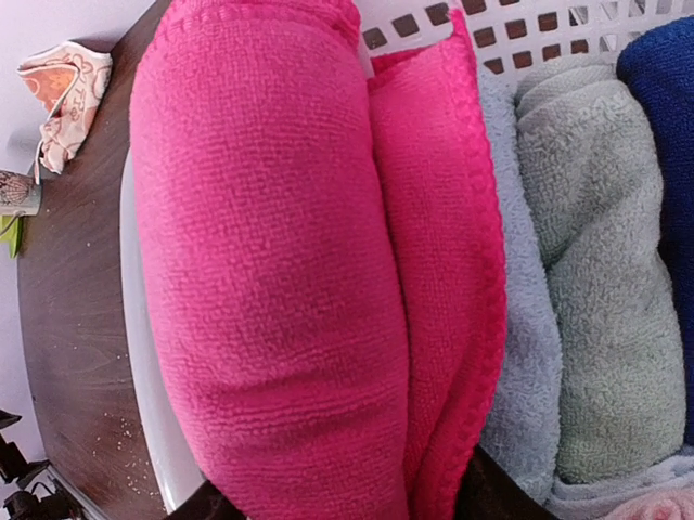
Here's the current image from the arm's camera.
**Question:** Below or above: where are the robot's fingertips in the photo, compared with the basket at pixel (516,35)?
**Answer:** Below.

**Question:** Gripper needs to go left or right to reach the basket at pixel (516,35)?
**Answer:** Right.

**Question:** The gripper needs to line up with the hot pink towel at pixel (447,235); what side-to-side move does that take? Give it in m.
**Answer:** Right by 0.018 m.

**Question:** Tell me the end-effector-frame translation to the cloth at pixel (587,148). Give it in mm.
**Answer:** Right by 61 mm; up by 81 mm; forward by 24 mm.

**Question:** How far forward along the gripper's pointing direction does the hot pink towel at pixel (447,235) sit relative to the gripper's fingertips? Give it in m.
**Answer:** Approximately 0.008 m.

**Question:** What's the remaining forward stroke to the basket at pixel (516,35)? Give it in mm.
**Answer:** Approximately 46 mm.

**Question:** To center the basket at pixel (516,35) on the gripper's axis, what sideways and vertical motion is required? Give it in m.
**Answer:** Right by 0.048 m; up by 0.113 m.

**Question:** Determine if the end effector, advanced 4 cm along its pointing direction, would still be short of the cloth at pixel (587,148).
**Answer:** No.

